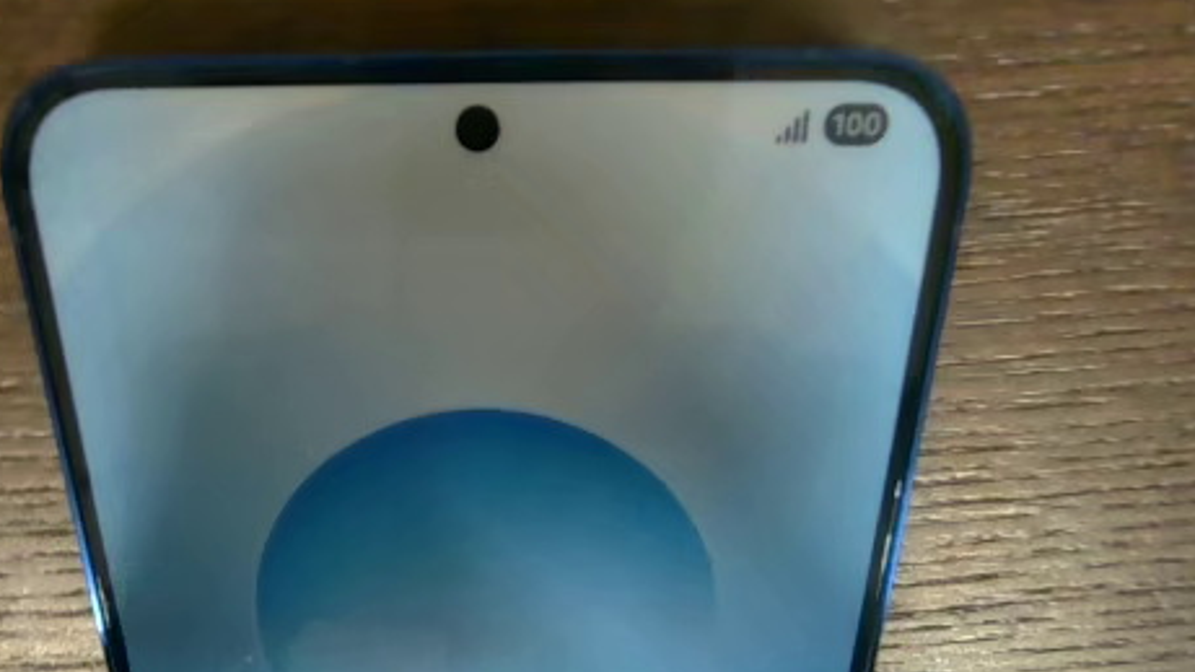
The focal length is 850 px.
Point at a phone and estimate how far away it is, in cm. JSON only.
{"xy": [486, 310], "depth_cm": 6.6}
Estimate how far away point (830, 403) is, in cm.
6.9
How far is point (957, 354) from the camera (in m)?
0.08
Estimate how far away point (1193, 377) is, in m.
0.08
